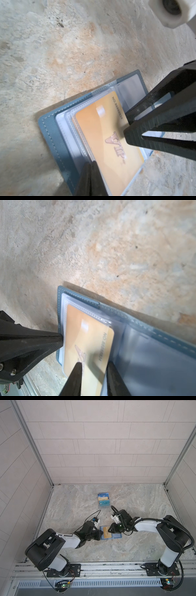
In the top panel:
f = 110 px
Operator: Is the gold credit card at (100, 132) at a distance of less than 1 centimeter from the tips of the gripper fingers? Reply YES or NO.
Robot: NO
